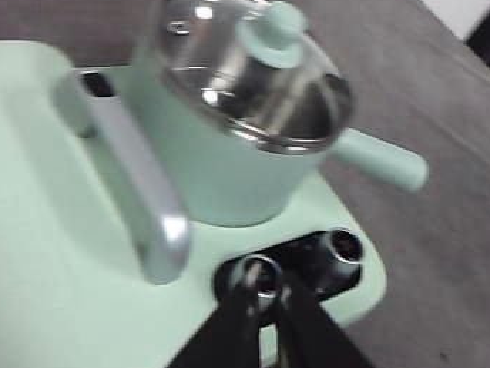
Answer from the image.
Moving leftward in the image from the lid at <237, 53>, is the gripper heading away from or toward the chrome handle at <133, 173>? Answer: toward
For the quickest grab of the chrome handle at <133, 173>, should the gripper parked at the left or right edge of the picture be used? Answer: left
